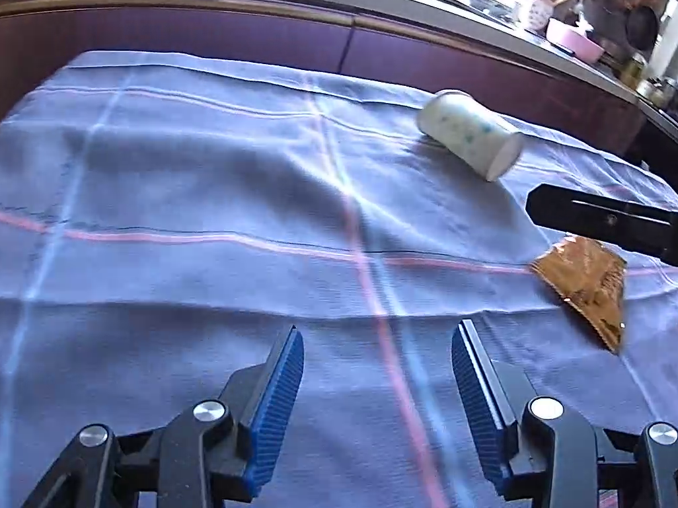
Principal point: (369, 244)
If the camera's axes are x right, y down, z forward, what are the coordinates of the gold-brown snack wrapper relative to the camera, in m?
(0.152, 0.033, 0.266)
pos of the cup relative to cam, x right, y down, z forward, in m
(0.080, -0.082, 0.328)
